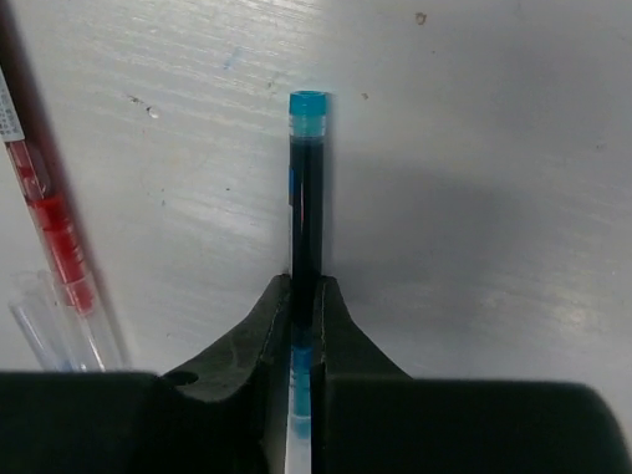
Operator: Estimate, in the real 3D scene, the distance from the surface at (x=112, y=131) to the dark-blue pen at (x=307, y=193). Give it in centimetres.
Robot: 5.7 cm.
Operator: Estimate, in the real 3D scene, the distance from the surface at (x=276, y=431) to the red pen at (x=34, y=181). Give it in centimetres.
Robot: 10.2 cm.
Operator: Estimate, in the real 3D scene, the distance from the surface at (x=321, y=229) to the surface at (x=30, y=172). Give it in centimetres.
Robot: 8.2 cm.
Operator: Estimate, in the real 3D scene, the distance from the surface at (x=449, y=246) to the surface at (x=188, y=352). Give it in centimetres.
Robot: 9.1 cm.
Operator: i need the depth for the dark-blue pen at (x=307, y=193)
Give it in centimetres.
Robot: 13.2 cm.
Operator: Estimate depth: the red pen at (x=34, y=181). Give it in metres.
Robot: 0.136 m.
